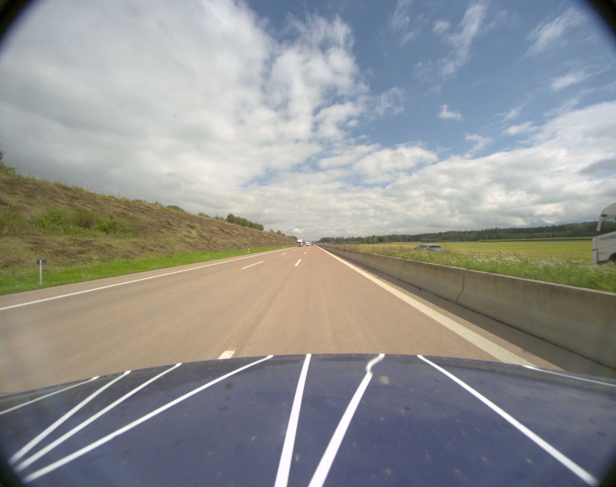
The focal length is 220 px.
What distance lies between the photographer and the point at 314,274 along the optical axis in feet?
37.8

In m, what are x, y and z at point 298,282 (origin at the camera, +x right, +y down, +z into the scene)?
(-0.47, 1.57, 9.22)

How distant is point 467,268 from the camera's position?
564 cm

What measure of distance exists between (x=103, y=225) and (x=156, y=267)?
6.87 metres

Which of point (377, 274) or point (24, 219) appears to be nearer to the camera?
point (377, 274)

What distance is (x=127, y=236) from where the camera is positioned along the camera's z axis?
22.6 m

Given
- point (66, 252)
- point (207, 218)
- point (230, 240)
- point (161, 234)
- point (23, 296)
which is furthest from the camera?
point (207, 218)

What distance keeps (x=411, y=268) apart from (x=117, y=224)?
26503mm

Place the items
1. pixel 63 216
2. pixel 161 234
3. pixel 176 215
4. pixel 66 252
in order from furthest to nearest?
pixel 176 215
pixel 161 234
pixel 63 216
pixel 66 252

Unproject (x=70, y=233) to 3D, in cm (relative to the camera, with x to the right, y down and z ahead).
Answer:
(-1906, -96, 1725)

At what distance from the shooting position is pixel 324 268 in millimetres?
13858

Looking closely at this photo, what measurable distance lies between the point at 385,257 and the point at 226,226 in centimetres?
6065

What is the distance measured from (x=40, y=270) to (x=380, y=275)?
19415mm

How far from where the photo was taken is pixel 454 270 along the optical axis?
5.69 metres

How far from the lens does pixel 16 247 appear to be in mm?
13250

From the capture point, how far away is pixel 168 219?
36847 mm

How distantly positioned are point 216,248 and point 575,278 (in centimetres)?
4011

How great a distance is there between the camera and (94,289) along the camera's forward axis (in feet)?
30.6

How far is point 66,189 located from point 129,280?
23.6 m

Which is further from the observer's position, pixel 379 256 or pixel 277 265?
pixel 277 265

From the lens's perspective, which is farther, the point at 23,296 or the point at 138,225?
the point at 138,225

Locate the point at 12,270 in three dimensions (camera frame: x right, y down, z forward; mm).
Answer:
(-16064, 1354, 11697)

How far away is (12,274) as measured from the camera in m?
11.5
